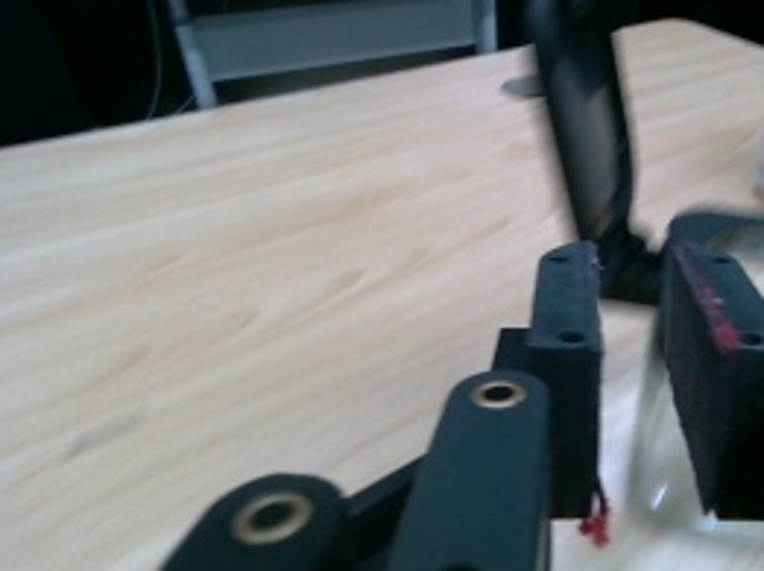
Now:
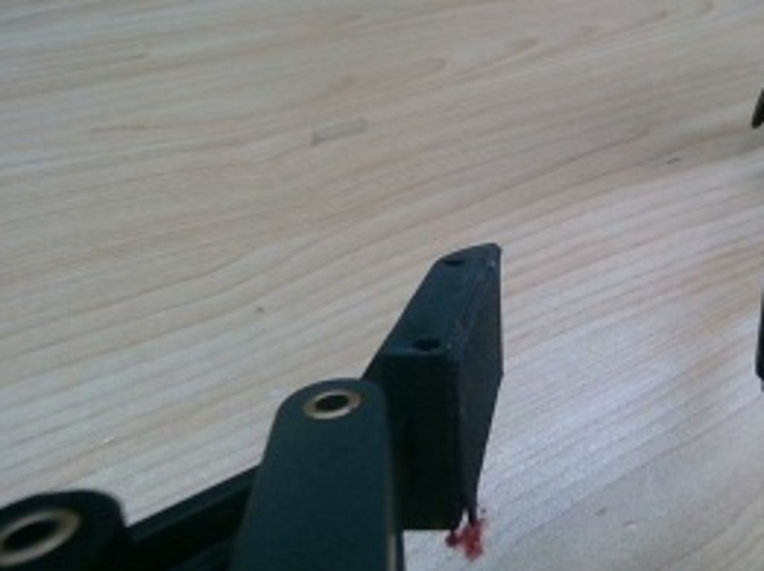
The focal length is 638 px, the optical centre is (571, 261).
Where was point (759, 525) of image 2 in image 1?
out of view
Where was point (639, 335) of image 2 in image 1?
out of view
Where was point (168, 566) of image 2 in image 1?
on the gripper
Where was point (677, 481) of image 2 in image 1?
out of view
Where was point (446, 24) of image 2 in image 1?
[269, 260]
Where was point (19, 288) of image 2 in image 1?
out of view
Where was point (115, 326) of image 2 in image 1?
out of view
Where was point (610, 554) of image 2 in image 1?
out of view
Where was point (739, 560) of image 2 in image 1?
out of view
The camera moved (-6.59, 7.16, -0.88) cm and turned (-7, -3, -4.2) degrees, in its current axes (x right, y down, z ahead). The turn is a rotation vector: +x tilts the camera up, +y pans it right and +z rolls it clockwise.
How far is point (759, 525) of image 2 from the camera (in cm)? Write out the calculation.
Same point in image 1: out of view, so can't triangulate
Estimated depth ≈ 14.5 cm
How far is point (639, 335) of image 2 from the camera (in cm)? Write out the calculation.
Same point in image 1: out of view, so can't triangulate
Estimated depth ≈ 18.4 cm
